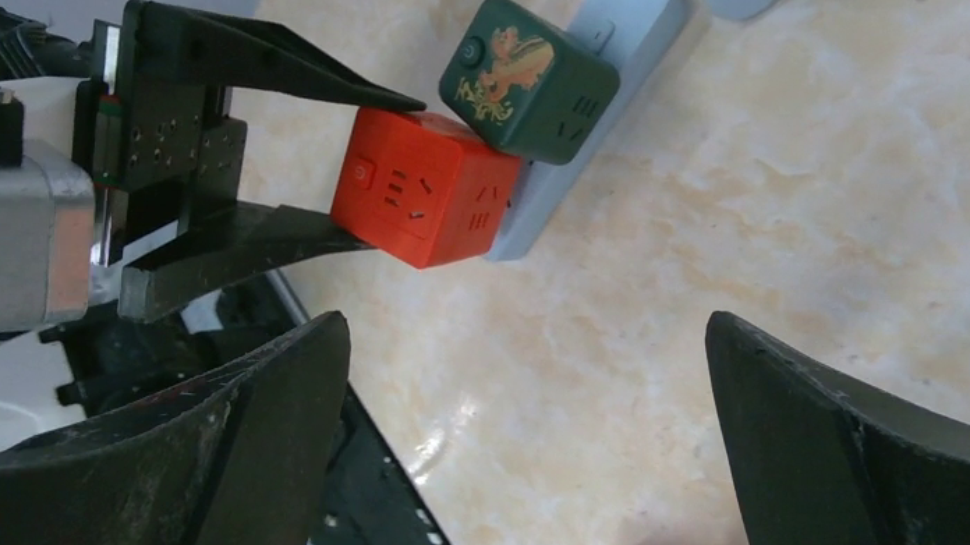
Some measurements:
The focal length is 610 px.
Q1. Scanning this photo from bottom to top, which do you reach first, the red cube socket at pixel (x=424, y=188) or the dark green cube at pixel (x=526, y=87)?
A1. The red cube socket.

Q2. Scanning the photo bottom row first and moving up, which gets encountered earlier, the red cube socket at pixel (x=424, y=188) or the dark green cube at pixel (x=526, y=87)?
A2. The red cube socket.

